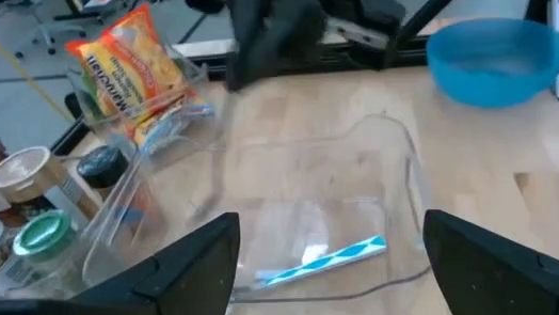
Between the spot at pixel (129, 4) and the spot at pixel (255, 273), which is at greater depth? Use a full sentence.

Of the spot at pixel (129, 4) and the spot at pixel (255, 273), the more distant from the viewpoint is the spot at pixel (129, 4).

At what distance from the camera does the spot at pixel (336, 241) appear in centimetres? Use a full sentence.

Seen from the camera, the spot at pixel (336, 241) lies at a depth of 35.0 cm.

Please tell me the depth of the spot at pixel (97, 151) as seen from the camera. Give it in centimetres. Use a full sentence.

The z-distance from the camera to the spot at pixel (97, 151) is 36.0 cm.

So which is further, the spot at pixel (127, 261) or the spot at pixel (478, 115)? Use a full sentence.

Comparing the spot at pixel (478, 115) and the spot at pixel (127, 261), the more distant object is the spot at pixel (478, 115).

Quick one: depth of the spot at pixel (270, 257) in centimetres? Use a full sentence.

The distance between the lens and the spot at pixel (270, 257) is 35.2 cm.

